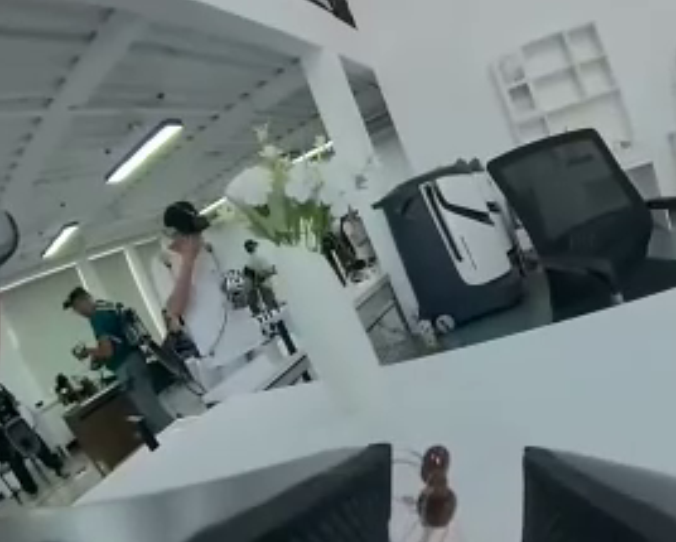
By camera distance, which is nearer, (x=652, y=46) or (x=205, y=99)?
(x=652, y=46)

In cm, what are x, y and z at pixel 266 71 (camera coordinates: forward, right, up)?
(379.3, -82.0, 202.8)

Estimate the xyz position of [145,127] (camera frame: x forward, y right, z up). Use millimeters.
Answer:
(3847, -2048, 1438)

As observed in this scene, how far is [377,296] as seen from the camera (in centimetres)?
297.2

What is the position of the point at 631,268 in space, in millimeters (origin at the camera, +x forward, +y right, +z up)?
(1040, 989, 5)

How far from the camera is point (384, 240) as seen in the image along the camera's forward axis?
127.19 inches

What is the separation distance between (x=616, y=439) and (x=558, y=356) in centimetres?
13.8

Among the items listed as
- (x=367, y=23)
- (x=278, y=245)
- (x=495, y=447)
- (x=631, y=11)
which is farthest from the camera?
(x=367, y=23)

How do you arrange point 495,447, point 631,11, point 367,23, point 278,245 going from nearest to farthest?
point 495,447
point 278,245
point 631,11
point 367,23

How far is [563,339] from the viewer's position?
0.357m

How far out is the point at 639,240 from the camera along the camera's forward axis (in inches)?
39.93

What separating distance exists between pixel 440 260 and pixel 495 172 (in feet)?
4.866

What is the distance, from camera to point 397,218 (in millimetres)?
2695

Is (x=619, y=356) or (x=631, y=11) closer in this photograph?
(x=619, y=356)

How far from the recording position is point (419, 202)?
101.05 inches

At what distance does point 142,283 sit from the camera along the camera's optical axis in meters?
7.993

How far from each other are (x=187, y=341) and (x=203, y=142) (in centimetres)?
347.3

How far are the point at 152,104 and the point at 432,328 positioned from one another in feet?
10.666

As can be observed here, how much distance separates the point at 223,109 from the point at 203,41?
1518 mm

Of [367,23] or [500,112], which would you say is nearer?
[500,112]

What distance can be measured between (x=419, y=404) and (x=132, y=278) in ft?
28.633

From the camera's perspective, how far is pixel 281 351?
1.983 metres

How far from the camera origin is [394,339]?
327.5 centimetres
